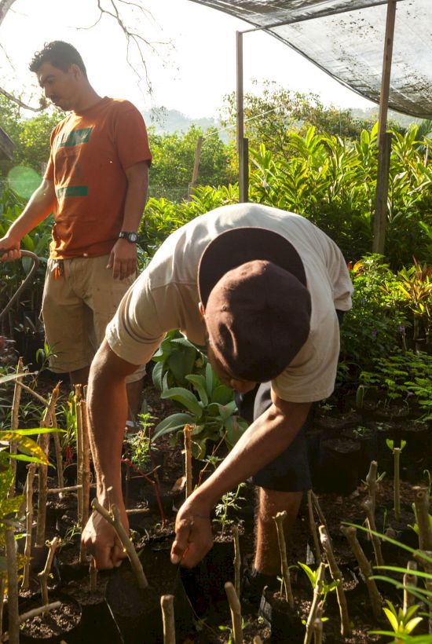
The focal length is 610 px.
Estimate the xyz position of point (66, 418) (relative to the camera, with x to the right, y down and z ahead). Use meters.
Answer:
(-0.72, 0.46, 2.92)

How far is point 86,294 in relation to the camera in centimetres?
316

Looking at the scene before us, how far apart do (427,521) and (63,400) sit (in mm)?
2839

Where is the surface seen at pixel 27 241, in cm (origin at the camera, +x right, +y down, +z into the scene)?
(-143, -61, 462)

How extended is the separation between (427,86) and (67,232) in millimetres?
4514

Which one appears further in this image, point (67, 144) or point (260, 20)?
point (260, 20)

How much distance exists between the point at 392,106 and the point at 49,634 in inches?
257

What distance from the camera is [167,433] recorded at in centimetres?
326

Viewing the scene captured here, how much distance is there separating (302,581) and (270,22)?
205 inches

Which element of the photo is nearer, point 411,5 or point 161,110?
point 411,5

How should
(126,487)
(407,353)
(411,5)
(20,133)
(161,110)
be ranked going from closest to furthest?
(126,487)
(407,353)
(411,5)
(161,110)
(20,133)

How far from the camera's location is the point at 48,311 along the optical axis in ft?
10.8

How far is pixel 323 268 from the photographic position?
171 cm

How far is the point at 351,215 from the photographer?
16.6 ft

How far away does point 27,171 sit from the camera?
82.5 ft

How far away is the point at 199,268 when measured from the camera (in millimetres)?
1360

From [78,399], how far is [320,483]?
1303 mm

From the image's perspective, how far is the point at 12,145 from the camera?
6680 mm

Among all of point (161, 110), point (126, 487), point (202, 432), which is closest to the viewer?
point (126, 487)

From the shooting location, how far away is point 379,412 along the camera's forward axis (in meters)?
3.25

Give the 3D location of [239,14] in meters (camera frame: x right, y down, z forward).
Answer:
(0.21, -2.79, 5.53)

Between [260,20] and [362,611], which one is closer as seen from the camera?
[362,611]

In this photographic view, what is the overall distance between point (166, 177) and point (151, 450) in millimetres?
24044
